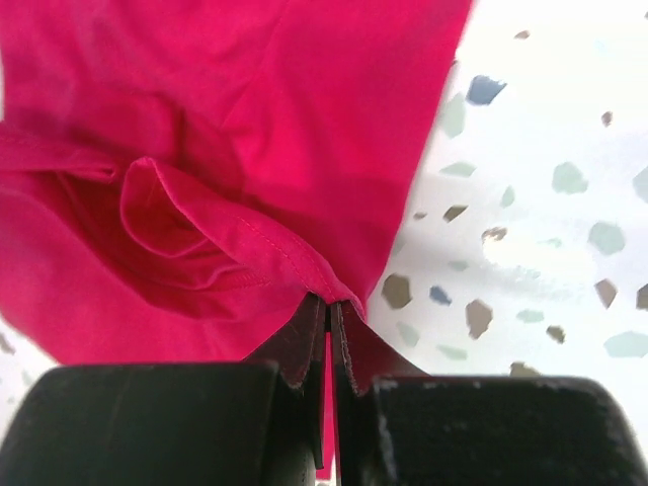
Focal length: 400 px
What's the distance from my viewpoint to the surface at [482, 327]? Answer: 192mm.
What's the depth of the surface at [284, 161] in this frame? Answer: 174mm.
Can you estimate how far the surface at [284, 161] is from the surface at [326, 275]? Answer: 59mm.
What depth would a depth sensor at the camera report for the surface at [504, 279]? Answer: 181mm.
